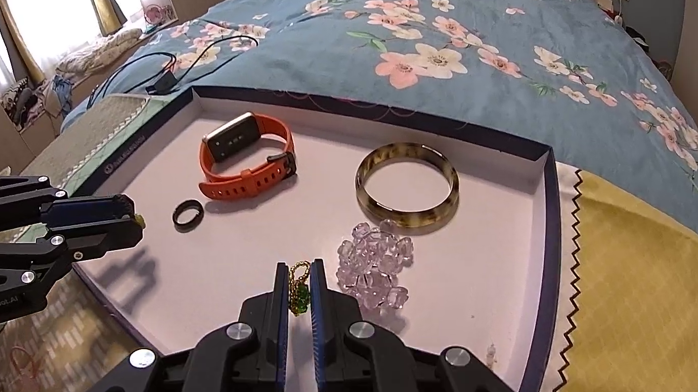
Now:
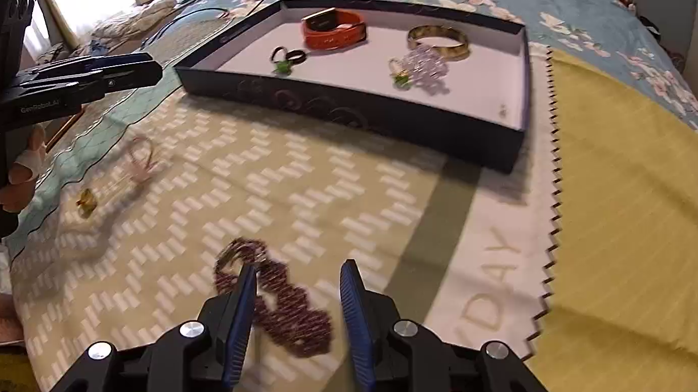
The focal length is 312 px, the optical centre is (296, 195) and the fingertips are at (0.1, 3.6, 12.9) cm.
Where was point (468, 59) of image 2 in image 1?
[453, 220]
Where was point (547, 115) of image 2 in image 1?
[564, 324]
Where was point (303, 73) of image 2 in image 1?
[189, 259]
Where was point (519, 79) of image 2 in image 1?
[533, 255]
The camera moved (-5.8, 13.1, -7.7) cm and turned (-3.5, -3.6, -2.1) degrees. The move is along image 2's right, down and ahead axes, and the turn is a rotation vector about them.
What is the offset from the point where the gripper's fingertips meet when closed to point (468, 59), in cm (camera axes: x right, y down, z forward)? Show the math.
Match in image 1: (453, 220)
Lens distortion: too large to triangulate
Depth by eye ≈ 22.9 cm
Right of the camera ≈ 15.4 cm
Down from the camera ≈ -12.2 cm
Offset = (right, down, depth) - fingertips = (15.4, -12.2, 22.9) - (0.1, 3.6, 12.9) = (15.3, -15.8, 10.0) cm
Is that point where the fingertips would close? no
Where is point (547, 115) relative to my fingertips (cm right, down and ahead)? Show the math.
Match in image 1: (564, 324)
Lens distortion: too large to triangulate
Depth by eye ≈ 17.0 cm
Right of the camera ≈ 18.7 cm
Down from the camera ≈ -6.0 cm
Offset = (right, down, depth) - fingertips = (18.7, -6.0, 17.0) - (0.1, 3.6, 12.9) = (18.6, -9.6, 4.1) cm
Is that point where the fingertips would close? no
